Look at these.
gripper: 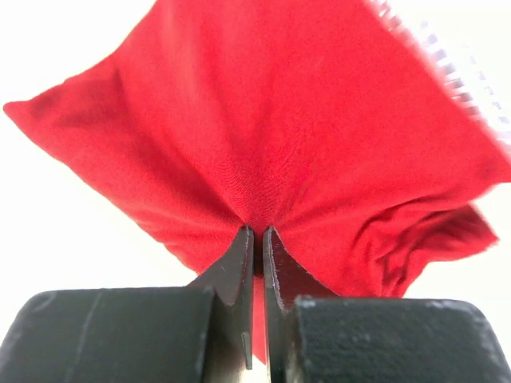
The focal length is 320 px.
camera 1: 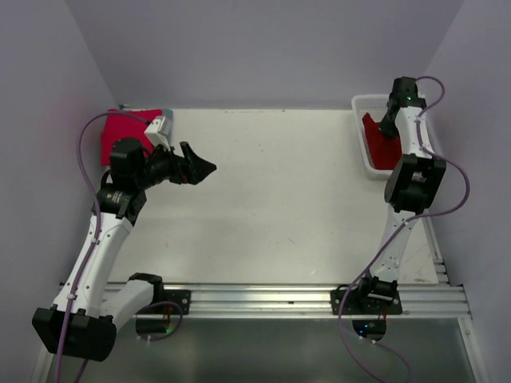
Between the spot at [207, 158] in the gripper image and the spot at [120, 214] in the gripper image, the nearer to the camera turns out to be the spot at [207, 158] in the gripper image.
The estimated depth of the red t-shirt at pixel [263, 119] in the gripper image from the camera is 17 centimetres.
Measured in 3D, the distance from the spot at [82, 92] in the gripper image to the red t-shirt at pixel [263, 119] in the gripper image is 10 centimetres.
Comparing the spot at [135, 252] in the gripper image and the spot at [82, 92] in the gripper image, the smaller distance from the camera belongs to the spot at [82, 92] in the gripper image.
